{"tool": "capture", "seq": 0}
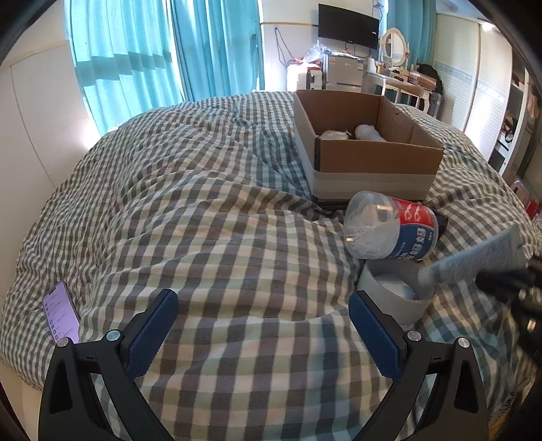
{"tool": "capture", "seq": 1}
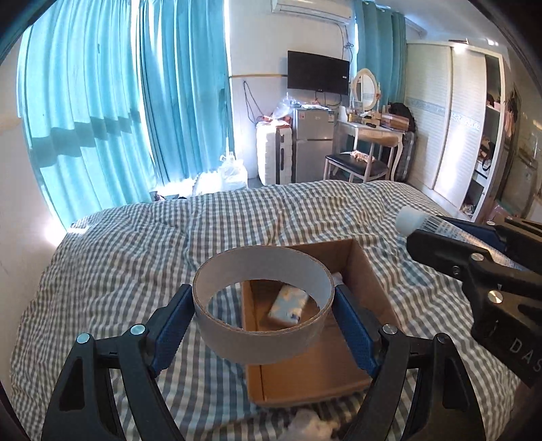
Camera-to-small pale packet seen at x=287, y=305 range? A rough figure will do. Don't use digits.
thirteen inches
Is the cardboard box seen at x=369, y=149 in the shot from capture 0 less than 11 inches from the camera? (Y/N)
Y
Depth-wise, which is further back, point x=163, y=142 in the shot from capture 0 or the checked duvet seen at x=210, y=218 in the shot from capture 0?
point x=163, y=142 in the shot from capture 0
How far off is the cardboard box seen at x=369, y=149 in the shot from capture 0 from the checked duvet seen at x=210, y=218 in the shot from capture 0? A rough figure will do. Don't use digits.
seven inches
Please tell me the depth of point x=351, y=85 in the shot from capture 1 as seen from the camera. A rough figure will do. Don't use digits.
seventy inches
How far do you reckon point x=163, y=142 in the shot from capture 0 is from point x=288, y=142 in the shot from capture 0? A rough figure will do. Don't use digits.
nine inches
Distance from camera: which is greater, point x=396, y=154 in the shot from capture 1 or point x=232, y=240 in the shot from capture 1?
point x=396, y=154 in the shot from capture 1
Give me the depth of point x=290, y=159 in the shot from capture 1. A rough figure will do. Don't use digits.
seventy-three inches
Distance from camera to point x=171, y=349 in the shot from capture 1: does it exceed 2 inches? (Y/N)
Y
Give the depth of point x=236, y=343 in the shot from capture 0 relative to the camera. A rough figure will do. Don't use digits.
four inches
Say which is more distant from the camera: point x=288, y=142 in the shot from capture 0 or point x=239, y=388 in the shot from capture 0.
point x=288, y=142 in the shot from capture 0
